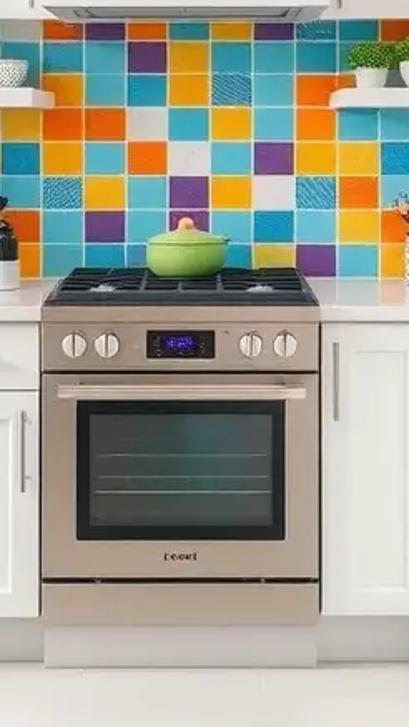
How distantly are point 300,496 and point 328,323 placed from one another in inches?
16.5

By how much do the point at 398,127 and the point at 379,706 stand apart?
1.58 meters

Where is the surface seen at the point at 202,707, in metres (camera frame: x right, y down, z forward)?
(-0.01, 0.77, 3.72)

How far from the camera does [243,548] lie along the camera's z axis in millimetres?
3912

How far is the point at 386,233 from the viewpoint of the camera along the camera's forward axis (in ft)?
14.6

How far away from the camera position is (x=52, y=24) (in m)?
4.36

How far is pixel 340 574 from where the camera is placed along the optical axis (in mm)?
3944

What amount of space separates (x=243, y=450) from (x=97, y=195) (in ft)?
3.10

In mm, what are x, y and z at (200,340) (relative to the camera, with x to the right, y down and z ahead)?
(-10, -56, 3844)

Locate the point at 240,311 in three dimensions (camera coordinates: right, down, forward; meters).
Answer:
(0.09, -0.12, 3.82)

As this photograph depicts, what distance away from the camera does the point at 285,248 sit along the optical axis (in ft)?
14.6

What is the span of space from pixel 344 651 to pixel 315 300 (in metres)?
0.88

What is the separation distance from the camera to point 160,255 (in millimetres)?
4109

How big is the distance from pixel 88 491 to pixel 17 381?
31 centimetres

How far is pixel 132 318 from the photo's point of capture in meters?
3.82

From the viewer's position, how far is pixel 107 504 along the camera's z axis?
153 inches

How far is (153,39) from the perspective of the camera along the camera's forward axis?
4.36 m

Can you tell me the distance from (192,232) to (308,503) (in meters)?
0.77
